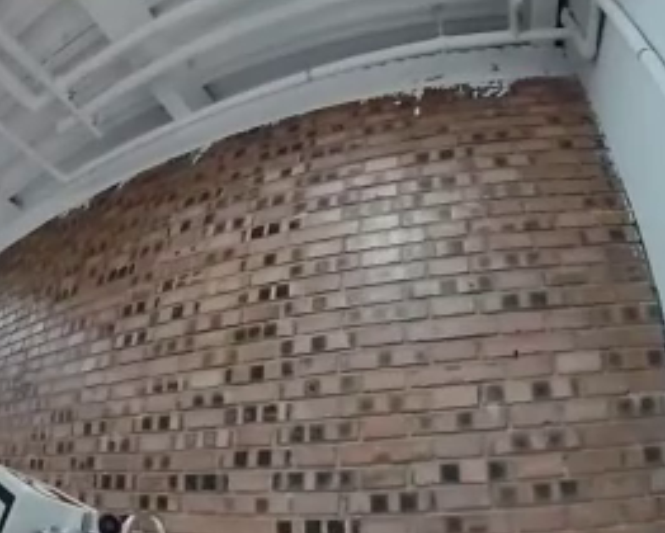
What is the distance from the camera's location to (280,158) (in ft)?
4.99

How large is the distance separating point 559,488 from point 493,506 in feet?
0.51

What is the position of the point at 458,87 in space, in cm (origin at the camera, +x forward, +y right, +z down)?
(142.1, 42.8, -68.8)

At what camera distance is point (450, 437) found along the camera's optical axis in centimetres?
78.2

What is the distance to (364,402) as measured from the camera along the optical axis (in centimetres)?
90.8

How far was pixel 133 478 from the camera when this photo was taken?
3.533 feet

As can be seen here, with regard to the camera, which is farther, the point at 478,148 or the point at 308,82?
the point at 308,82

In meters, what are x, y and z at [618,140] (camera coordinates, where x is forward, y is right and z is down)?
(0.986, 0.804, -0.437)

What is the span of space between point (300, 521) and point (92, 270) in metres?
1.43

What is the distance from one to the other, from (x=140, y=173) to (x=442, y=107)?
1383 mm

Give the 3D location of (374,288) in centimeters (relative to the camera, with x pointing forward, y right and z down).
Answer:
(106.8, 11.2, 5.6)

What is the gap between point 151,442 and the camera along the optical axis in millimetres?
1110

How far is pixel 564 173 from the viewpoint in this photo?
1056 millimetres

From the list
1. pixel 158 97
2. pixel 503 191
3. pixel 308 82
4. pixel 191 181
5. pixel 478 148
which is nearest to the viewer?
pixel 503 191

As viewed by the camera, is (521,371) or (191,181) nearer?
(521,371)

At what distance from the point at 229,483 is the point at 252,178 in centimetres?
105.2

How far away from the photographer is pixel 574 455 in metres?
0.65

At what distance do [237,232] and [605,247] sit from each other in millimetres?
1147

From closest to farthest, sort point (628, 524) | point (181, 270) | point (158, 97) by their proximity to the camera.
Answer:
point (628, 524)
point (181, 270)
point (158, 97)

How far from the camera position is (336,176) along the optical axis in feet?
4.45

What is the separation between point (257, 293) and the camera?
3.994 feet

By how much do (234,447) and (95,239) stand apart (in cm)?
131.1
